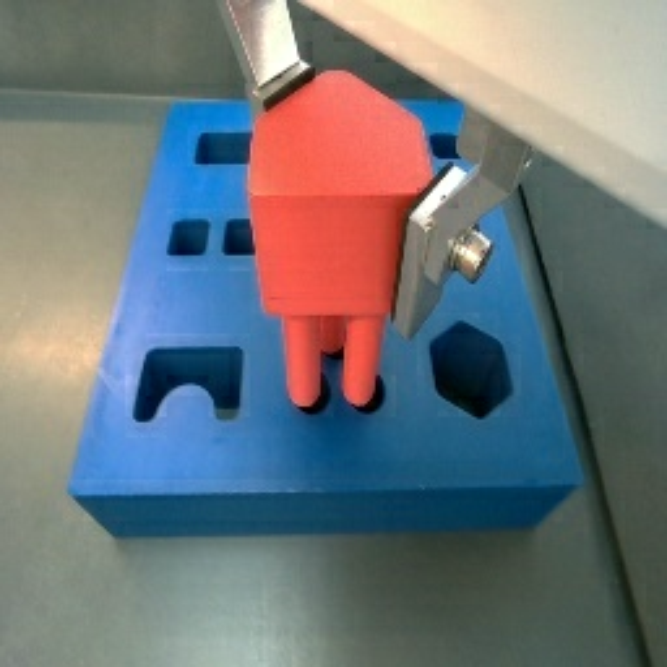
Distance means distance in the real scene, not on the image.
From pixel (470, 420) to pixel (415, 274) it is 9.8 cm.
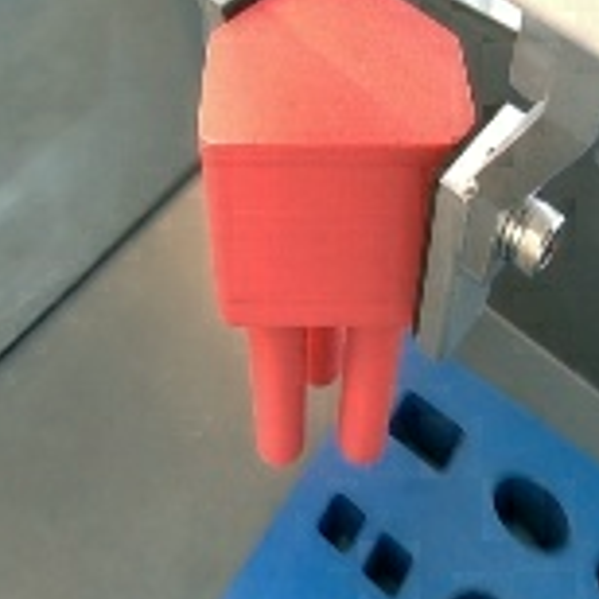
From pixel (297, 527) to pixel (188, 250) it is 24.2 cm.
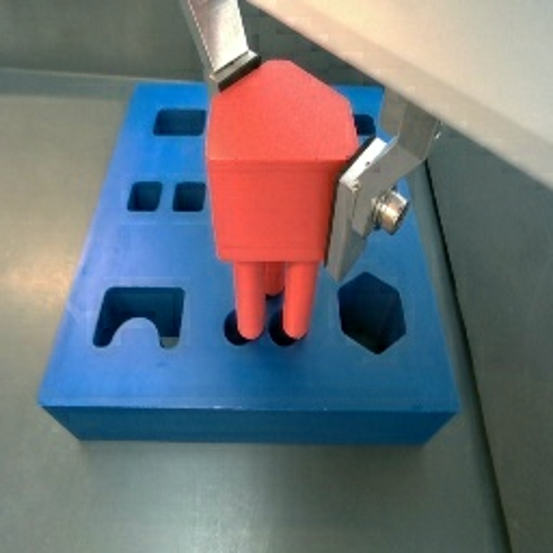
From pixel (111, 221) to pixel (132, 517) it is 14.4 cm.
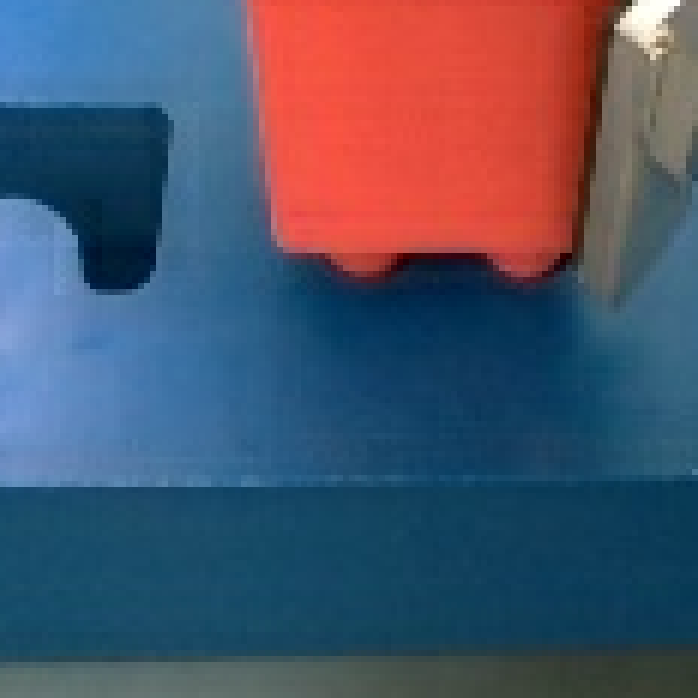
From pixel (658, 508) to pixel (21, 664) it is 11.4 cm.
